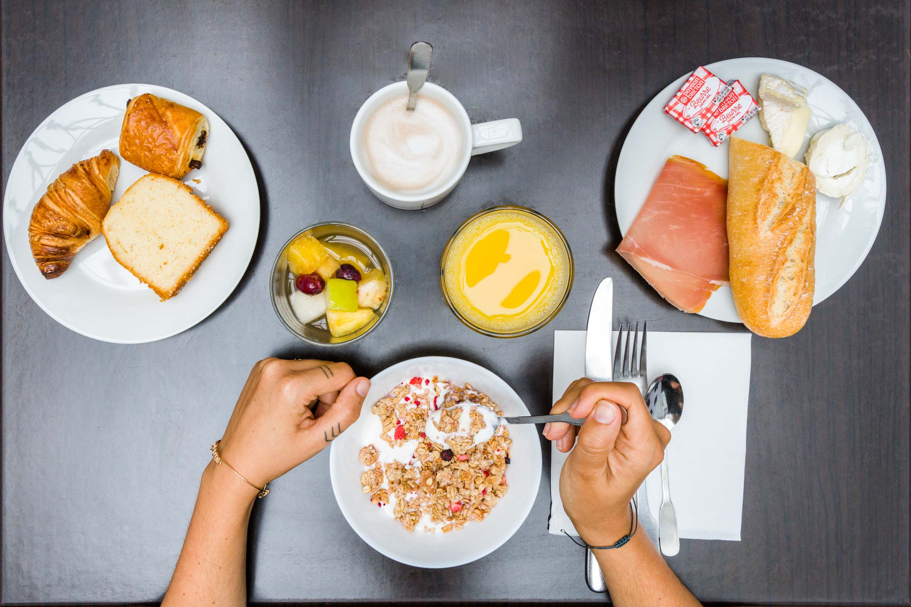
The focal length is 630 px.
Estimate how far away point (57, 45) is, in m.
0.482
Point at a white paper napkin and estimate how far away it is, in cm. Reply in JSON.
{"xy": [691, 437], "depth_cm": 48.0}
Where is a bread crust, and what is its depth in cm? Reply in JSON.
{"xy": [771, 237], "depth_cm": 44.4}
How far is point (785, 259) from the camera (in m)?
0.443
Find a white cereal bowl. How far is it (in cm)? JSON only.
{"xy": [422, 540], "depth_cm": 46.6}
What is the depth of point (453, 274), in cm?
45.3
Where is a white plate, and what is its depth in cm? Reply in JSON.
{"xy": [825, 114], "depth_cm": 45.9}
